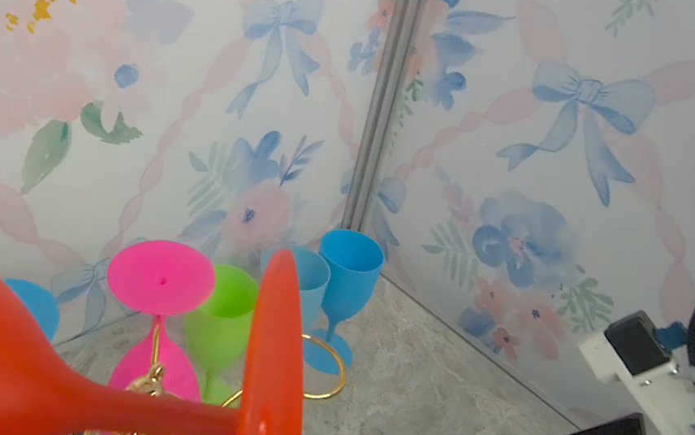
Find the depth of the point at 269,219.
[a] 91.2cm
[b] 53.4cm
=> [a]
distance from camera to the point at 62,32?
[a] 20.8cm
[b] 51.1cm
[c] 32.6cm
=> [b]
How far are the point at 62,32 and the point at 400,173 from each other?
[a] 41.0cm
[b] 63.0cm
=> [b]
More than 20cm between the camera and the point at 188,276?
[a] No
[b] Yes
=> [b]
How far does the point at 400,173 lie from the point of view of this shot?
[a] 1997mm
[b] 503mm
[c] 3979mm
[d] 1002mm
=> [d]
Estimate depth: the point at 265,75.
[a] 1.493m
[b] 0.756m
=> [b]
